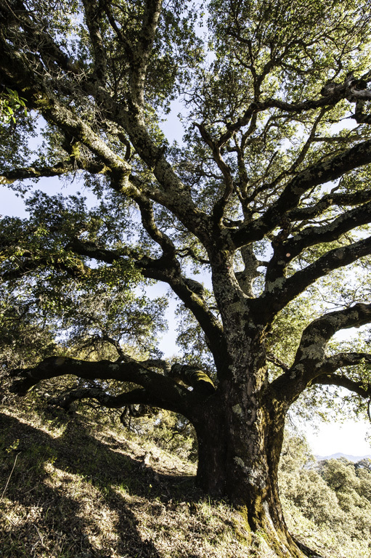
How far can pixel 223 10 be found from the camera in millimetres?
9516

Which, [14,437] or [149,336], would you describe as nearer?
[14,437]

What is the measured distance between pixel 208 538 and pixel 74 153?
27.3ft

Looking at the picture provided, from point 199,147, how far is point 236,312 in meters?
8.52

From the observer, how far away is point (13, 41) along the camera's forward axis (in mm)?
5422

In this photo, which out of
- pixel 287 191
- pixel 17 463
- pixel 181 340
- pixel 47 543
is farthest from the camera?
pixel 181 340

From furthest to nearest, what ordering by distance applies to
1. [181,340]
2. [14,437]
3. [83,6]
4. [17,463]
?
[181,340] > [83,6] > [14,437] > [17,463]

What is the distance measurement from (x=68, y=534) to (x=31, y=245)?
16.9 feet

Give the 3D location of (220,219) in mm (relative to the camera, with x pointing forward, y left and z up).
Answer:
(7418, -1004, 1726)

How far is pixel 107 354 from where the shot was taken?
14641 mm

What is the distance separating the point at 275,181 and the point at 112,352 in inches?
460

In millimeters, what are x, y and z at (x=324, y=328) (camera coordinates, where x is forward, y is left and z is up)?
(6590, -3569, -1273)

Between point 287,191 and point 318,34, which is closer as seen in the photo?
point 287,191

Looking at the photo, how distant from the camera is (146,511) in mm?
4438

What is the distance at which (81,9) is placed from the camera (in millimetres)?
9438

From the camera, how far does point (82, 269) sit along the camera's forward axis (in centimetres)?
737

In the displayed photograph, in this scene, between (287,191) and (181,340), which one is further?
(181,340)

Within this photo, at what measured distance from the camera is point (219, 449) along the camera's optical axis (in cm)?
553

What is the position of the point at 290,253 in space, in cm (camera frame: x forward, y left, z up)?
(690, -282, 69)

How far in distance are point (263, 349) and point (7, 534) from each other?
538 centimetres

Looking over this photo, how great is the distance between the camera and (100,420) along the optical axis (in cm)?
1225

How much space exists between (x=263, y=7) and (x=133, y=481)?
14.6 m

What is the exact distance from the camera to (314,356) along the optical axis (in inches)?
246
